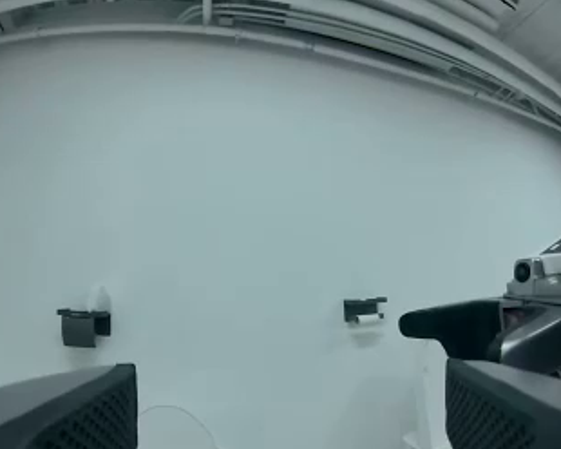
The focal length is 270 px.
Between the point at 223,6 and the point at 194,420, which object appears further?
the point at 223,6

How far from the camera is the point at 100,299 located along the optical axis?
87.3 cm

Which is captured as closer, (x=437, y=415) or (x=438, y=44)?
(x=437, y=415)

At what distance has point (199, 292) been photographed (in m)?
1.052

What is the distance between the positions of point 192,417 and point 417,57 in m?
2.281

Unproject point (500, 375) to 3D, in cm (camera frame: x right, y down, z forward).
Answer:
(6.5, 4.5, 6.1)

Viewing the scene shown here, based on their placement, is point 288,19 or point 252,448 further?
point 288,19

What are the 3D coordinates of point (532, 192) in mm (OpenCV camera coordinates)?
(2075, -272, 1735)

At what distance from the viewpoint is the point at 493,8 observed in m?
1.142

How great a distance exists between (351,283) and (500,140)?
1.840 metres

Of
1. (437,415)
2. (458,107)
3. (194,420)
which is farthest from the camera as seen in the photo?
(458,107)

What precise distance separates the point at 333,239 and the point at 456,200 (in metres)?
0.902

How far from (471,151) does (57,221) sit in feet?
7.998

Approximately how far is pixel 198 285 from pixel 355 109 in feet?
4.137

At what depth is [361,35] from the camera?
1.457 meters

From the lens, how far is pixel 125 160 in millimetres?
1129

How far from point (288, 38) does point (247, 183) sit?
36.25 inches

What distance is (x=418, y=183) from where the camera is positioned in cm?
144.3

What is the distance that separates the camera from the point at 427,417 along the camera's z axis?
795mm

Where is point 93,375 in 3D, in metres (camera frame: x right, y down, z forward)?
(-0.059, 0.046, 0.070)

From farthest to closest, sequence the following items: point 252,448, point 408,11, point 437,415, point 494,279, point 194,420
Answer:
1. point 494,279
2. point 408,11
3. point 252,448
4. point 437,415
5. point 194,420

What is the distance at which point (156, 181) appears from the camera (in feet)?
3.723

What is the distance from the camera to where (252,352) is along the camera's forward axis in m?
1.030
